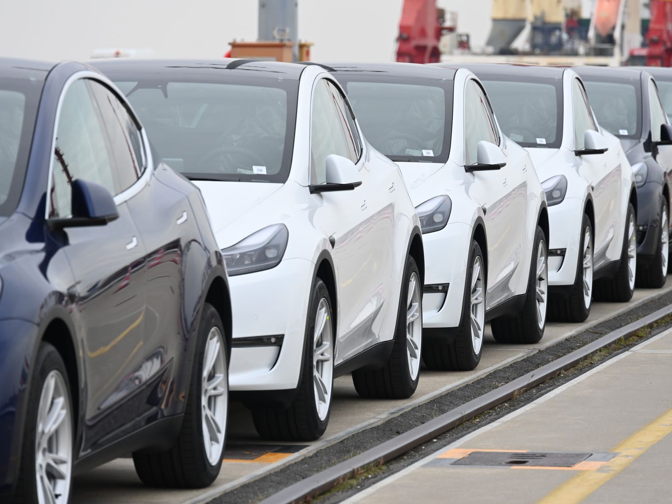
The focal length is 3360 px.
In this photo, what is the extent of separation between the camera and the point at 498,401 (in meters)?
18.0

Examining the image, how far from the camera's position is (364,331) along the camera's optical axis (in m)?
16.7

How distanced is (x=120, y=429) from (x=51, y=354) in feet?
4.85

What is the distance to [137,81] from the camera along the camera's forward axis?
1716cm

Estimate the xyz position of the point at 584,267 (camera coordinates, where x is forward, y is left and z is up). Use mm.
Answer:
(26441, -1955, -120)

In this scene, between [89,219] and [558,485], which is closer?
[89,219]

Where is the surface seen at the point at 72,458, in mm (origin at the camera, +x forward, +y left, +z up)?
(10435, 819, -640)

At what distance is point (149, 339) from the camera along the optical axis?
11637 mm

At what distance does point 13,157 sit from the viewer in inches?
429

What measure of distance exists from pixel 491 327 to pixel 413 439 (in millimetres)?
8480

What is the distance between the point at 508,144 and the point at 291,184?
8.29 meters

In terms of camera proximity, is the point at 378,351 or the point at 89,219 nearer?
the point at 89,219

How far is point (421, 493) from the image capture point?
1325 cm

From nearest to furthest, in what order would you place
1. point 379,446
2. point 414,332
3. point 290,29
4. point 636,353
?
point 379,446
point 414,332
point 636,353
point 290,29

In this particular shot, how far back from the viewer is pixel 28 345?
9474 millimetres

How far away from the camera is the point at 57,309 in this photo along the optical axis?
32.4 feet

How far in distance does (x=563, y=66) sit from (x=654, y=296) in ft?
7.91

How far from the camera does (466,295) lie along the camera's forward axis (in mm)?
19792

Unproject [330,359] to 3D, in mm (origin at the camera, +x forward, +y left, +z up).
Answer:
(15438, 27, -495)

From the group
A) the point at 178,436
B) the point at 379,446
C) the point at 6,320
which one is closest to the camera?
the point at 6,320

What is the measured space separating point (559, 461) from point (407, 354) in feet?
11.7

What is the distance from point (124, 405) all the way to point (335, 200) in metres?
4.69

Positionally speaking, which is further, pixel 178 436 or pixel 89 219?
pixel 178 436
